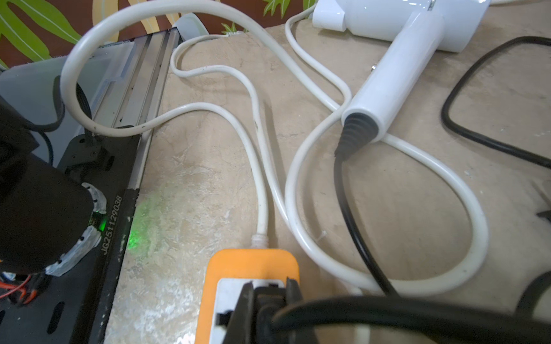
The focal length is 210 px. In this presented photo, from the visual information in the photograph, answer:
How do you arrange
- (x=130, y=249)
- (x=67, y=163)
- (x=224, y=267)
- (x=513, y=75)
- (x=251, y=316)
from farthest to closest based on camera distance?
(x=513, y=75)
(x=67, y=163)
(x=130, y=249)
(x=224, y=267)
(x=251, y=316)

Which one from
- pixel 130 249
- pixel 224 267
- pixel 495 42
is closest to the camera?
pixel 224 267

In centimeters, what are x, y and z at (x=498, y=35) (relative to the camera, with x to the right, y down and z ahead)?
(22.9, -13.1, 23.4)

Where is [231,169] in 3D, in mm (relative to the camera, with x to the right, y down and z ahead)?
(-38, -2, 181)

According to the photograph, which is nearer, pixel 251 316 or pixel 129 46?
pixel 251 316

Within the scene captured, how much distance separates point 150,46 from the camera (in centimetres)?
31.1

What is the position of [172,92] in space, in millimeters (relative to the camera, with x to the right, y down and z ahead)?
(-121, -87, 247)

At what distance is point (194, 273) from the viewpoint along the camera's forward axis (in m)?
0.141

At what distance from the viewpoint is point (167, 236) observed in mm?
156

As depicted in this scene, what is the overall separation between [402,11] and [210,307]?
272 millimetres

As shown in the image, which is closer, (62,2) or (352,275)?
(352,275)

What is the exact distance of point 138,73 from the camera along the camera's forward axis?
27.6 cm

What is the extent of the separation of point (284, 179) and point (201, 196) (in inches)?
2.71

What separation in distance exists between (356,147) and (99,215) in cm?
19.3

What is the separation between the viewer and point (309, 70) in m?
0.235

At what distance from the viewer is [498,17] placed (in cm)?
25.0

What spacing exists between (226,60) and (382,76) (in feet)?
0.617

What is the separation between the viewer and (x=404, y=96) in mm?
165

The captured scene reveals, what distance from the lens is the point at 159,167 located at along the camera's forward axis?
0.191m

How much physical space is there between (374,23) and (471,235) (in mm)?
204

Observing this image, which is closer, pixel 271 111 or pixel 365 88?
pixel 365 88

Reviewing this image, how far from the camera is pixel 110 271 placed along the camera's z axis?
145 millimetres

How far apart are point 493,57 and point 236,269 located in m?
0.295
